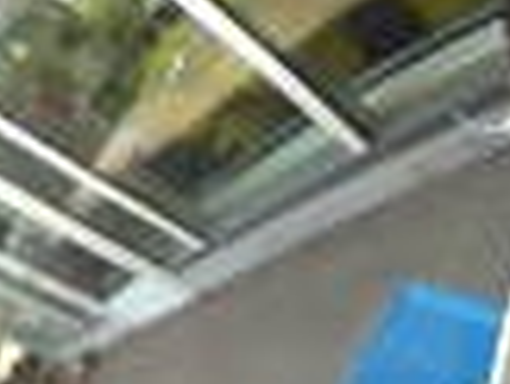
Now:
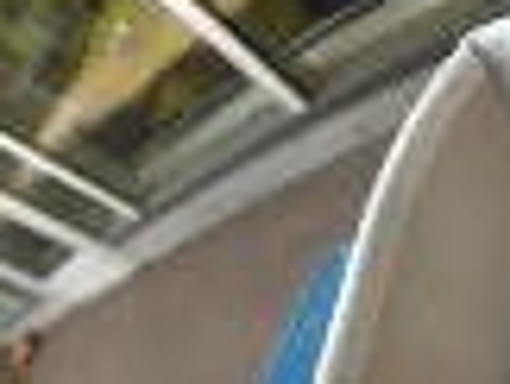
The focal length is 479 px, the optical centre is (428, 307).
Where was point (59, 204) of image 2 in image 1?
[120, 230]
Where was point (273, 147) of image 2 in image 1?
[334, 186]
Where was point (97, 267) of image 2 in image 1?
[157, 293]
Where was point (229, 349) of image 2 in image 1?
[288, 374]
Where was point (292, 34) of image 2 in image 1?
[351, 74]
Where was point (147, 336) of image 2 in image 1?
[206, 360]
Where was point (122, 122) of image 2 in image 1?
[182, 153]
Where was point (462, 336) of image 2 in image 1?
out of view
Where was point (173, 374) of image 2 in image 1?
out of view
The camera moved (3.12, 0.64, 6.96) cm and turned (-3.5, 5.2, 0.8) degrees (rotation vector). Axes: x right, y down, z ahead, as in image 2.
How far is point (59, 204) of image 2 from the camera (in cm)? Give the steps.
In image 1: (120, 230)
Lens distortion: too large to triangulate
Estimated depth ≈ 196.0 cm
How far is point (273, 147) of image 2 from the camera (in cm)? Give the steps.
In image 1: (334, 186)
Lens distortion: too large to triangulate
Estimated depth ≈ 159.9 cm
